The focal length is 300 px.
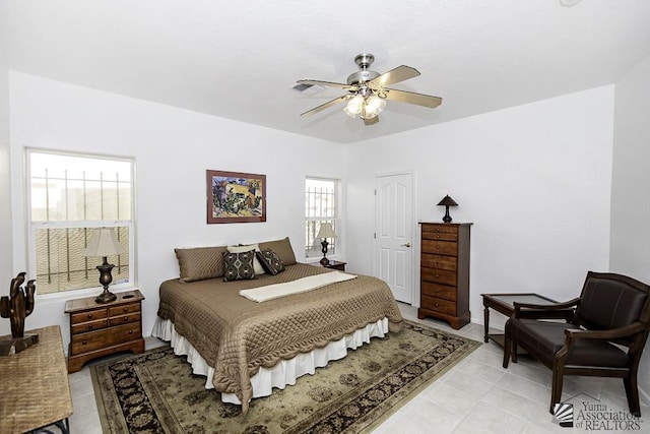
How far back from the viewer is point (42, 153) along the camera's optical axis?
293 cm

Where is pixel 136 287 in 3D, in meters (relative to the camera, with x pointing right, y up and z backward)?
(-2.10, -0.78, -3.39)

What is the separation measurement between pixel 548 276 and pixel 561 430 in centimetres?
178

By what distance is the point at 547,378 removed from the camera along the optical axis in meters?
2.61

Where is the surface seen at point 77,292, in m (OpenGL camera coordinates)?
(-2.50, -0.76, -3.08)

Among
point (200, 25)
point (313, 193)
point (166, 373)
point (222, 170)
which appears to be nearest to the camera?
point (200, 25)

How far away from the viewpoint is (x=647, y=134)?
2.42m

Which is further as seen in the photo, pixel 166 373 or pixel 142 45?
pixel 166 373

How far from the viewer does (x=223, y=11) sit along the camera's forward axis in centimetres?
184

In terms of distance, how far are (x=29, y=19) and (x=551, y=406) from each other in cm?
437

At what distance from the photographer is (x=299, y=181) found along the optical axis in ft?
16.1

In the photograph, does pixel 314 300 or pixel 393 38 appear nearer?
pixel 393 38

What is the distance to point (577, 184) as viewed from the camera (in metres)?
3.15

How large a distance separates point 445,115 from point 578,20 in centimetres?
195

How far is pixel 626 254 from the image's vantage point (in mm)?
2682

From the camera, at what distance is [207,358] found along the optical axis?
238 centimetres

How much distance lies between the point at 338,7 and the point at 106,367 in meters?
3.42

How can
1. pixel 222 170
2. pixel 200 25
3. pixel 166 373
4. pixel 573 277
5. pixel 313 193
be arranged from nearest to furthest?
pixel 200 25
pixel 166 373
pixel 573 277
pixel 222 170
pixel 313 193

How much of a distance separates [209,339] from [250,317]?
410 millimetres

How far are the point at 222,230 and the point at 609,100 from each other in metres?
4.46

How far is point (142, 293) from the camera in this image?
339 centimetres

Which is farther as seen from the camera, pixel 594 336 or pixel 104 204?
pixel 104 204

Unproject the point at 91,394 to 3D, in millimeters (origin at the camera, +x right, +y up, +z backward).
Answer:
(-1798, -1371, -2350)
